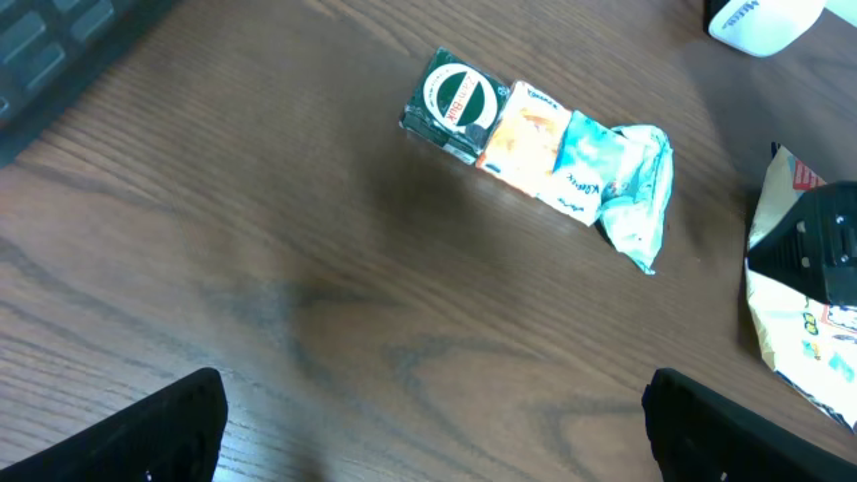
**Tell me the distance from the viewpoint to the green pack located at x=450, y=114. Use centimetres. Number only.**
30.4

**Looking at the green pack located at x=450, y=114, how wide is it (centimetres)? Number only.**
6.0

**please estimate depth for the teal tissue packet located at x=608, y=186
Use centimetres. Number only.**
32.1

